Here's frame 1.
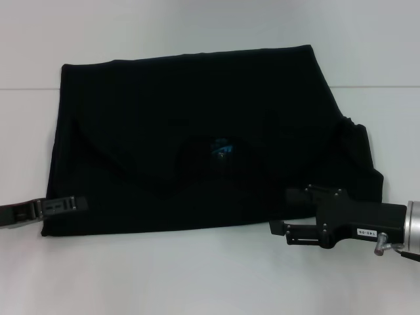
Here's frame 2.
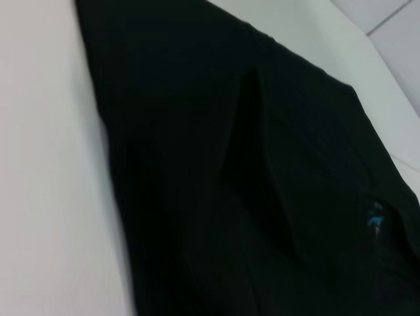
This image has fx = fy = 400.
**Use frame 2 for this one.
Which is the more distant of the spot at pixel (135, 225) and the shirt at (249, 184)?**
shirt at (249, 184)

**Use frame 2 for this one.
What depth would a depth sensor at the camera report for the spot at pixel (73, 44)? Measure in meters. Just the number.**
0.265

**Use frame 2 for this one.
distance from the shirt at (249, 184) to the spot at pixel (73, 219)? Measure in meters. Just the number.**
0.146

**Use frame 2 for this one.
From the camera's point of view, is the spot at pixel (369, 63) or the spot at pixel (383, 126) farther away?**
spot at pixel (369, 63)

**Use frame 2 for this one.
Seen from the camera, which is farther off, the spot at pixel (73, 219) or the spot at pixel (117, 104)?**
spot at pixel (117, 104)

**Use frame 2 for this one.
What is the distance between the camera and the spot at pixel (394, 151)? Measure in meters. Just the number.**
0.660

